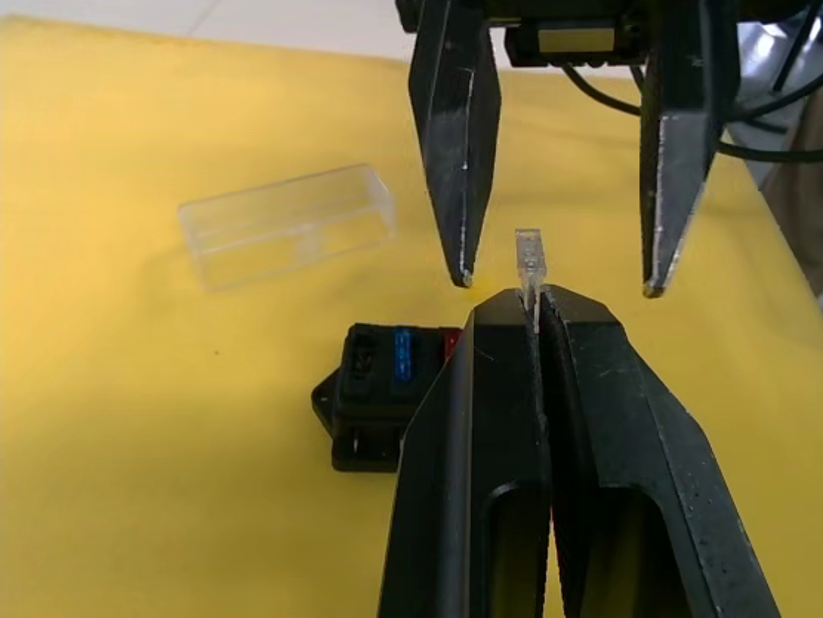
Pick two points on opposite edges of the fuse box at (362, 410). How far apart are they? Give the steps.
Real span ≈ 5.4 cm
Edge pixels: (335, 469), (404, 326)
Span in the image = √((404 − 335)² + (469 − 326)²) = 159 px
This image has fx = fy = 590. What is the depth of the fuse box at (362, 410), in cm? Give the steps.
Distance from the camera = focal length × real span ÷ span in the image = 590 × 5.4 ÷ 159 = 20.0 cm
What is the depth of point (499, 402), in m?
0.06
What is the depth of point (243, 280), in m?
0.26
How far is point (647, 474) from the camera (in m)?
0.06
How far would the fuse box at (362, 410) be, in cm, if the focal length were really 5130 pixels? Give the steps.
Distance from the camera = focal length × real span ÷ span in the image = 5130 × 5.4 ÷ 159 = 174.2 cm
